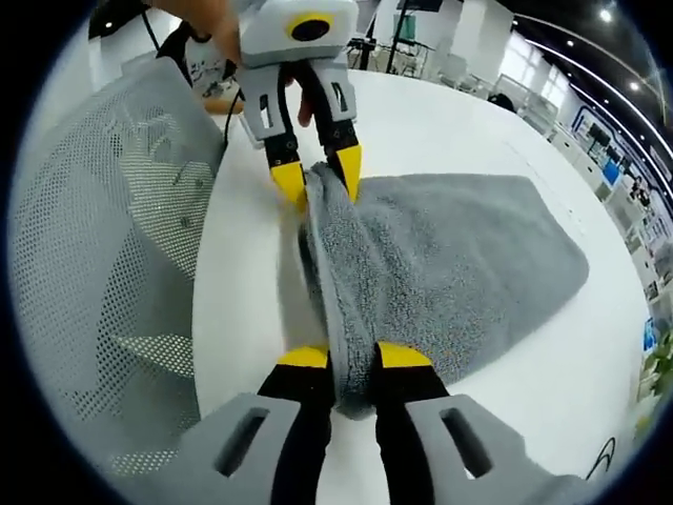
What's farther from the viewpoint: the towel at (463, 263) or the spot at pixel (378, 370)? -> towel at (463, 263)
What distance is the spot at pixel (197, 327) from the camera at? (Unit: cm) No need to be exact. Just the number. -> 12
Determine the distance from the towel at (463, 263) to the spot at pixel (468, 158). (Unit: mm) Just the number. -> 212
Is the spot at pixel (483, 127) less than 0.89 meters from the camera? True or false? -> true
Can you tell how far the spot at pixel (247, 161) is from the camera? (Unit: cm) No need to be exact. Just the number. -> 22
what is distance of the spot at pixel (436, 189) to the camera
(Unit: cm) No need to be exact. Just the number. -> 21
